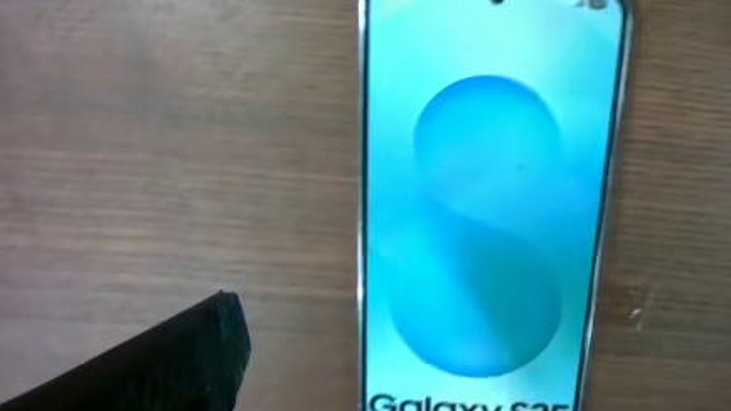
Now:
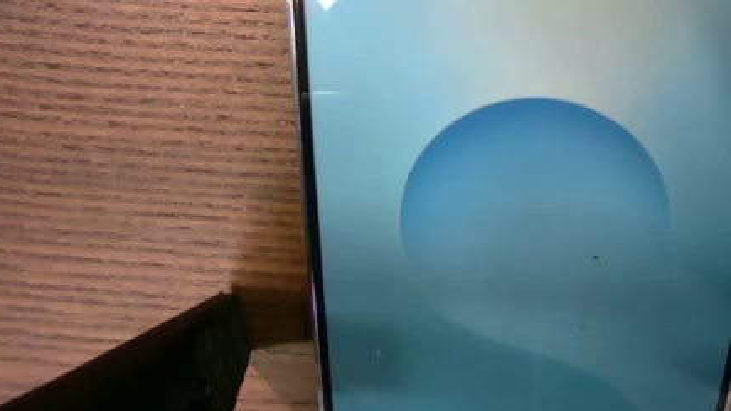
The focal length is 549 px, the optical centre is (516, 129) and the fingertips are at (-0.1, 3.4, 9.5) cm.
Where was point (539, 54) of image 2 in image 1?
[490, 52]
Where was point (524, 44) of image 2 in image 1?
[482, 48]
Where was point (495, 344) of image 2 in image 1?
[464, 220]
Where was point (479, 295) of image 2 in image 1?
[456, 188]
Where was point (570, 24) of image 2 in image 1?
[505, 38]
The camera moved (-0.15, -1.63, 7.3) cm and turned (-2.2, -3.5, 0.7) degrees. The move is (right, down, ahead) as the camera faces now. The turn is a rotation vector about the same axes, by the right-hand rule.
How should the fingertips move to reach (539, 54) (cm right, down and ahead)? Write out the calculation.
Same point in image 1: (490, 52)
Lens distortion: small
Without the rotation = (490, 52) rotated by (2.2, 3.5, -0.7) degrees = (522, 31)
Parallax in y = 31 - 54 = -23 px
Pixels from centre = 31 - 129 = -98 px
Depth = (focal length * move down - pixels from centre * move ahead) / parallax = (549 * (-1.63) - (-98) * 7.3) / (-23) = (-894.87 - (-715.4)) / (-23) = -179.47 / (-23) = 7.8 cm
Right of the camera = (x - centre x) * depth / focal length = (539 - 516) * 7.8 / 549 = 0.3 cm
Down from the camera = (y - centre y) * depth / focal length = (54 - 129) * 7.8 / 549 = -1.1 cm
Offset = (right, down, depth) - fingertips = (0.3, -1.1, 7.8) - (-0.1, 3.4, 9.5) = (0.4, -4.5, -1.7) cm
If I closed now, would that point be between the fingertips? no
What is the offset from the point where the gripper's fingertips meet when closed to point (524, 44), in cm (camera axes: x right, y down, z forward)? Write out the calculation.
Same point in image 1: (482, 48)
Lens distortion: small, but the shift is too small to rely on once the turn is undone
Depth by eye: about 7.9 cm
Right of the camera = (x - centre x) * depth / focal length = (524 - 516) * 7.9 / 549 = 0.1 cm
Down from the camera = (y - centre y) * depth / focal length = (44 - 129) * 7.9 / 549 = -1.2 cm
Offset = (right, down, depth) - fingertips = (0.1, -1.2, 7.9) - (-0.1, 3.4, 9.5) = (0.2, -4.6, -1.6) cm
If I closed now, would that point be between the fingertips? no
